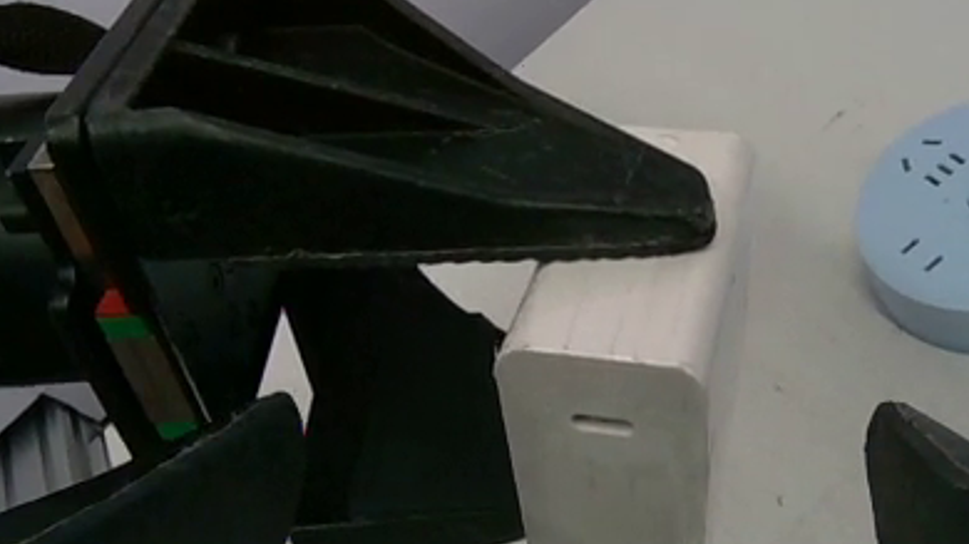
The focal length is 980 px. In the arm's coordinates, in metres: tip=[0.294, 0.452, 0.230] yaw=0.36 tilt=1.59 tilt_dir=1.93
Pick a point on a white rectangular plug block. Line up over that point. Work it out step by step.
White rectangular plug block: pixel (617, 358)
Where the gripper would land: (580, 425)
Offset right in the picture ≈ 0.016 m
Offset up in the picture ≈ -0.007 m (as if seen from straight overhead; perspective puts the point's pixel above the landing spot)
Picture right, in the arm's axes = (cos(yaw), sin(yaw)) = (cos(0.36), sin(0.36)) = (0.936, 0.352)
Picture up, in the arm's axes = (-sin(yaw), cos(yaw)) = (-0.352, 0.936)
Move = offset right × picture right + offset up × picture up = 0.016 × (0.936, 0.352) + (-0.007) × (-0.352, 0.936) = (0.017, -0.001) m
New position = tip + move = (0.294, 0.452) + (0.017, -0.001) = (0.311, 0.451) m
Distance to move = √(0.017² + (-0.001)²) = 0.017 m
Lined up before moving (within 0.02 m)? 0.017 < 0.02, so yes
